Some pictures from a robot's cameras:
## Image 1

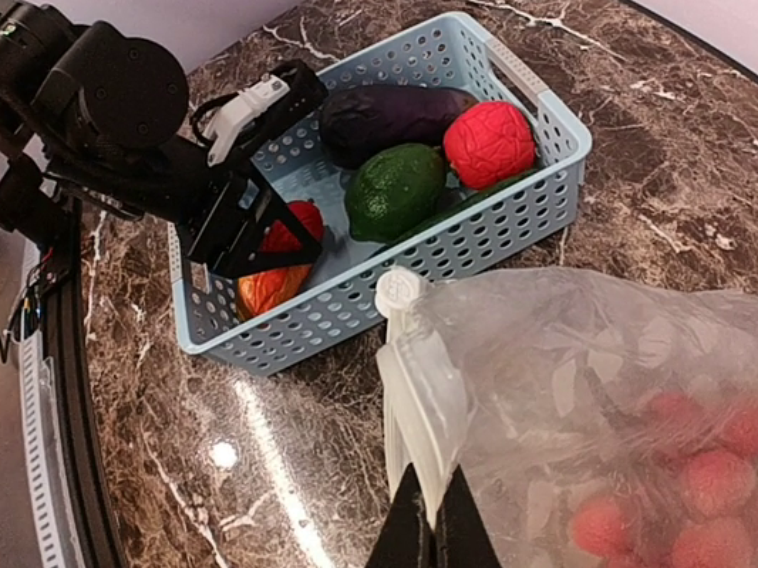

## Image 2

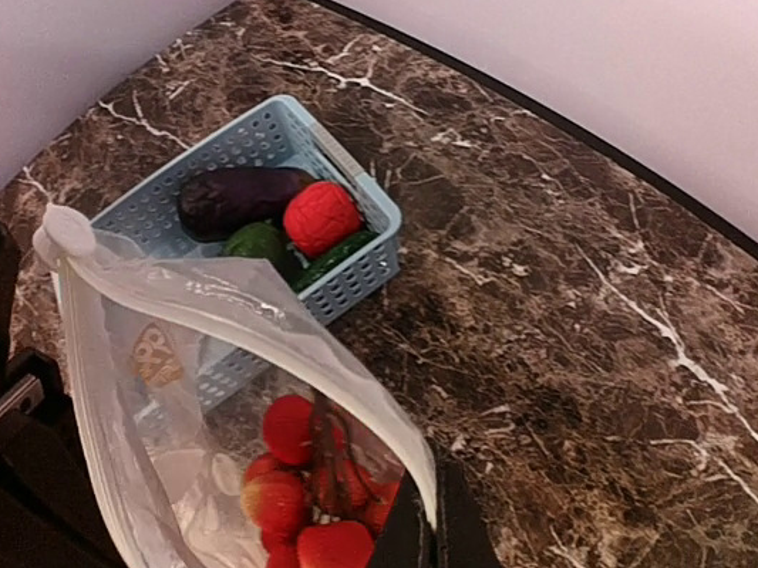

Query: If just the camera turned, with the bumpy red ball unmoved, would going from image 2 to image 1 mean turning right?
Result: no
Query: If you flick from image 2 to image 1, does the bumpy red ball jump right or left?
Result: right
